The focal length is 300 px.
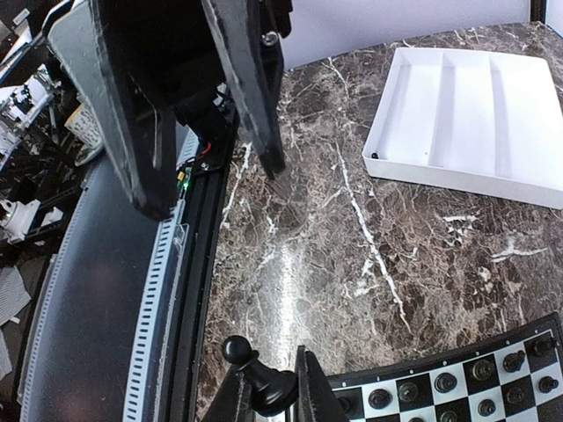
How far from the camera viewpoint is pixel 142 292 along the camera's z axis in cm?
42.9

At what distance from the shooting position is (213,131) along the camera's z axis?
20.81 inches

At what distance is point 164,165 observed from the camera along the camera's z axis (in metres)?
0.089

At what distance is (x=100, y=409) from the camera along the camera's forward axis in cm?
34.0

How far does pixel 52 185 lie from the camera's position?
268.6 cm

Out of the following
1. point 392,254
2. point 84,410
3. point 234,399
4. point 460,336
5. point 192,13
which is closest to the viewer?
point 234,399

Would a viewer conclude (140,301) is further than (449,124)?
Yes

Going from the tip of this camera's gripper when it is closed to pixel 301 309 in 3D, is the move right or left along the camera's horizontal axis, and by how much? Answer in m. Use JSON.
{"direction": "right", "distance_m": 0.031}

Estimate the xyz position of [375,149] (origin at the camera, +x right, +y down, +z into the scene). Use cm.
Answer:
(13.5, -8.2, 37.9)

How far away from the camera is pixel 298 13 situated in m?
0.531

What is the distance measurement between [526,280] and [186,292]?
1.359ft

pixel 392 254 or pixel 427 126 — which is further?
pixel 427 126

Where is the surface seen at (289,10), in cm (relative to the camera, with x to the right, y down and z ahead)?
(0.8, -9.5, 12.1)

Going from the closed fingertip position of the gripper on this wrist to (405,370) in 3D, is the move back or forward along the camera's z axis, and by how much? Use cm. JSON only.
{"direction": "forward", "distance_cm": 13.4}

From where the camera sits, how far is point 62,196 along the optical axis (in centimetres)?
72.7

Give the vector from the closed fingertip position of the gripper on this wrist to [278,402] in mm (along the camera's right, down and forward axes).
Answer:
(1, -1, -24)

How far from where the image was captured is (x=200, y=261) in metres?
0.416

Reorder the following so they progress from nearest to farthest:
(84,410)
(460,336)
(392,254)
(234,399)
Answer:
(234,399) < (460,336) < (392,254) < (84,410)

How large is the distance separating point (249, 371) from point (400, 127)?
0.404 metres

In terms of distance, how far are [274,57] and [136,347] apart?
0.422 meters

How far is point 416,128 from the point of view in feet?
1.244

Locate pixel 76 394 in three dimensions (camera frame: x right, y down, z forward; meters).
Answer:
(-0.335, 0.310, 0.371)

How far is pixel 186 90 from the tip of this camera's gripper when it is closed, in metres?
0.122

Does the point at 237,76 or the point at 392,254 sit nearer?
the point at 237,76

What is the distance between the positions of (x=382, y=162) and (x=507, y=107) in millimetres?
230

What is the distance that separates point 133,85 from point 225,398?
109 millimetres

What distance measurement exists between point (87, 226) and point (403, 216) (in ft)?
2.114
